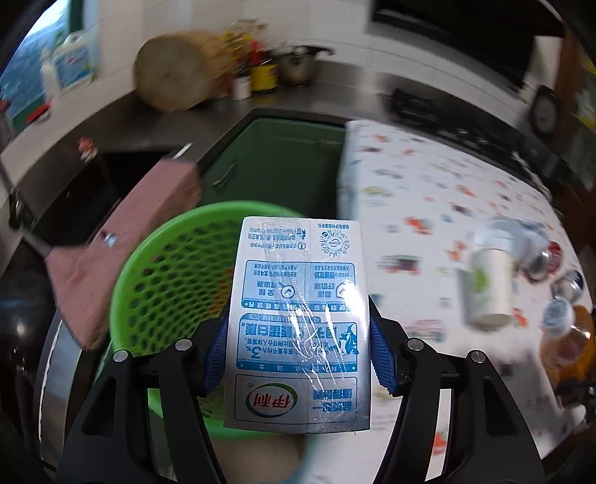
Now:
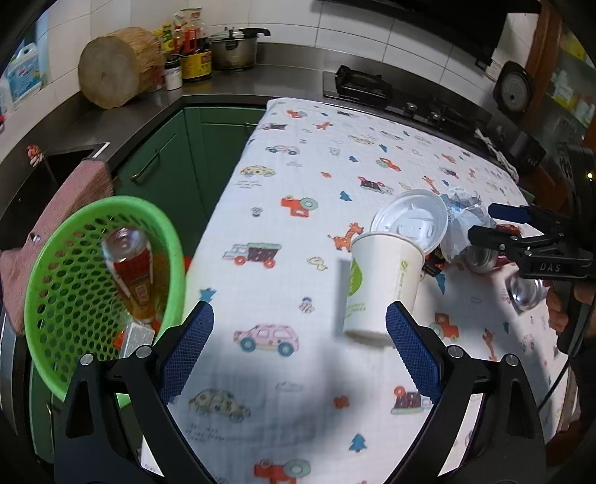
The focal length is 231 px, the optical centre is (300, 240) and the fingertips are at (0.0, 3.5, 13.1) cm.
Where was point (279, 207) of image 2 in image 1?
[406, 225]
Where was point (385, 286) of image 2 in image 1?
[503, 284]
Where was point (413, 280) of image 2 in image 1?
[510, 282]
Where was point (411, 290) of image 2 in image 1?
[510, 289]
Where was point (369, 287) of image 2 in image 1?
[495, 285]
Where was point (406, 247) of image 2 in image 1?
[509, 258]
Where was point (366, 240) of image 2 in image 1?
[487, 252]
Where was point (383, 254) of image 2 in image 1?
[498, 263]
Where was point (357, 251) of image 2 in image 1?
[483, 260]
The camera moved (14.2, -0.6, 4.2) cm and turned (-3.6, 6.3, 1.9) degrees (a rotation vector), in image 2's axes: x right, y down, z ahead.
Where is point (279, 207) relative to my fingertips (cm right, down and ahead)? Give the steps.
Match in image 1: (406, 225)
Lens distortion: too large to triangulate
Estimated depth ≈ 27.5 cm
Right of the camera = (x - centre x) * depth / focal length = (279 - 300) * 27.5 / 231 = -2.5 cm
Down from the camera = (y - centre y) * depth / focal length = (207 - 240) * 27.5 / 231 = -3.9 cm
Offset = (right, down, depth) - fingertips = (-2.5, -3.9, 27.5) - (0.0, 3.5, 13.1) = (-2.5, -7.4, 14.4) cm
Between the fingers? no
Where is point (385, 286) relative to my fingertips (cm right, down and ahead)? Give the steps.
Match in image 1: (503, 284)
Lens distortion: too large to triangulate
Estimated depth ≈ 16.4 cm
Right of the camera ≈ 6.5 cm
Down from the camera ≈ 3.5 cm
Offset = (right, down, depth) - fingertips = (6.5, 3.5, 16.4) - (0.0, 3.5, 13.1) = (6.5, 0.0, 3.3) cm
Between the fingers? no
